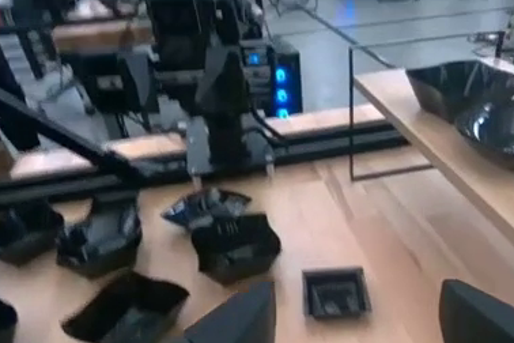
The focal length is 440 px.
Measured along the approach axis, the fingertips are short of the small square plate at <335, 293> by 11.7 inches.
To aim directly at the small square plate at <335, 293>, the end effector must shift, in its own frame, down.
